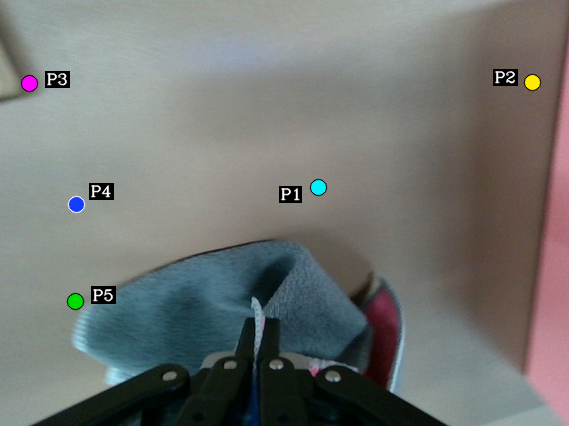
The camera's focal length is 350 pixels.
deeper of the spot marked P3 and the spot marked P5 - the spot marked P5
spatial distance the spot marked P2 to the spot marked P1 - 133 mm
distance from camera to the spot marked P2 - 190 mm
